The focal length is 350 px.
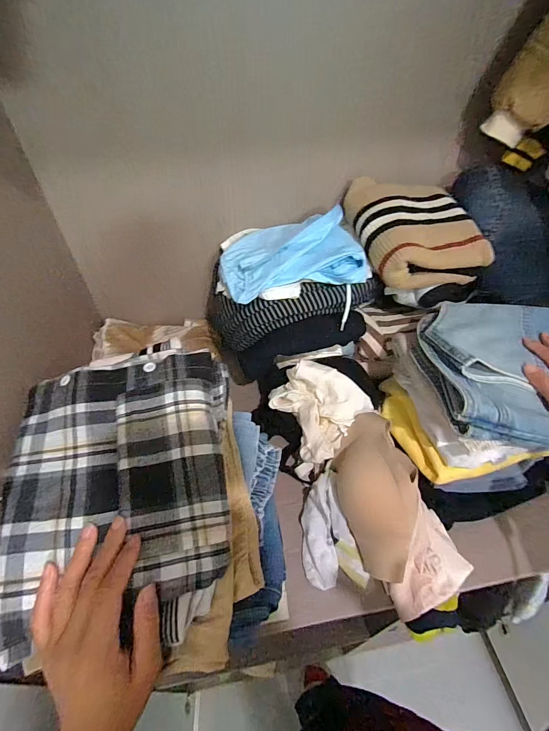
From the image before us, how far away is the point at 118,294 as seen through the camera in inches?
26.79

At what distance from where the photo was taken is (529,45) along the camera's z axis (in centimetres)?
44.7

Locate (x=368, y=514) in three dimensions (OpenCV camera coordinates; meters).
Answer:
(0.122, 0.193, 0.451)

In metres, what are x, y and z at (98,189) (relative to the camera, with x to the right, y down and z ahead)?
(-0.276, -0.277, 0.544)

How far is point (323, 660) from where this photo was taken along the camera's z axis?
1046 millimetres

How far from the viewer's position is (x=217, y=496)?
327 millimetres

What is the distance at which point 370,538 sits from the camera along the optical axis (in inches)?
17.54

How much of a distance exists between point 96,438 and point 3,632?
155mm

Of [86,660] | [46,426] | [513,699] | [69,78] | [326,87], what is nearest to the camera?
[86,660]

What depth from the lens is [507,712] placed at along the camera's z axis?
1018 millimetres

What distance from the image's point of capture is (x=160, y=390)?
35.5 centimetres

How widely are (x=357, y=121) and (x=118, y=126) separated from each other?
36.6 cm

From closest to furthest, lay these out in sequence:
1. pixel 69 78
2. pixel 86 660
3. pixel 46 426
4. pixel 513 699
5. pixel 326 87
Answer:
pixel 86 660, pixel 46 426, pixel 69 78, pixel 326 87, pixel 513 699

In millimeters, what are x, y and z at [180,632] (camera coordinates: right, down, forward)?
(-76, 216, 281)

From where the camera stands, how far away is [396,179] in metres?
0.616

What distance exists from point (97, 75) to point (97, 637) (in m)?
0.611

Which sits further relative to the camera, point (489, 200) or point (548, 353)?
point (489, 200)

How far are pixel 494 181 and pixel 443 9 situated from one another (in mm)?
240

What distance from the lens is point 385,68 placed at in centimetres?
52.1

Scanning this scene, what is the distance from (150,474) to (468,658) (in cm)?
136.1

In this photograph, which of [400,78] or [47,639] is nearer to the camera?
[47,639]

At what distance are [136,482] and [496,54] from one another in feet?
2.431

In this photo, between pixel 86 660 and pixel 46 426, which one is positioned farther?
pixel 46 426
